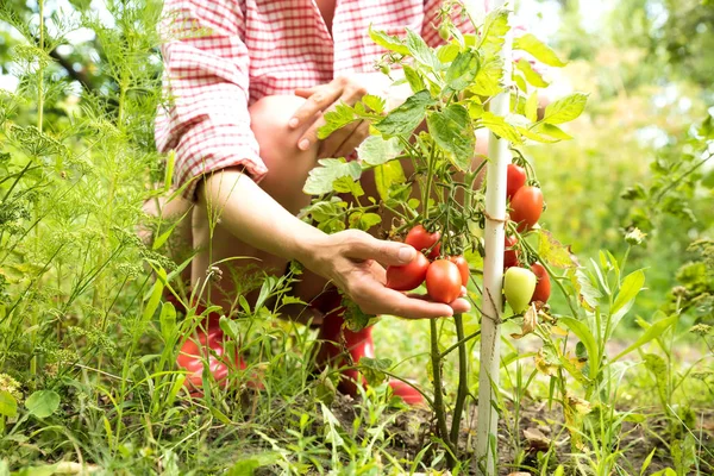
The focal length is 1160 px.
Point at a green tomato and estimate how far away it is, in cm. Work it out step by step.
Position in the image: (519, 288)
Edge pixels: (518, 313), (519, 268)
Apparent size = sqrt((519 - 518)**2 + (313 - 268)**2) = 45 px
True size ~ 5.3 cm
Depth = focal length * true size / apparent size = 1160 * 5.3 / 45 = 136.6 cm
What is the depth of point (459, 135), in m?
1.280
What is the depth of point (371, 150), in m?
1.364
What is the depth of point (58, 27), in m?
1.482
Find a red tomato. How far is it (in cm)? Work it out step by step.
Position in the image: (526, 207)
Edge pixels: (521, 231), (531, 187)
Apparent size = sqrt((531 - 521)**2 + (231 - 187)**2) = 45 px
True size ~ 5.5 cm
Depth = focal length * true size / apparent size = 1160 * 5.5 / 45 = 141.8 cm
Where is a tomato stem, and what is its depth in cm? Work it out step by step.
Position in the image: (439, 392)
Edge pixels: (431, 320), (450, 467)
Apparent size = sqrt((450 - 431)**2 + (467 - 320)**2) = 148 px
True size ~ 18.5 cm
Depth = focal length * true size / apparent size = 1160 * 18.5 / 148 = 145.0 cm
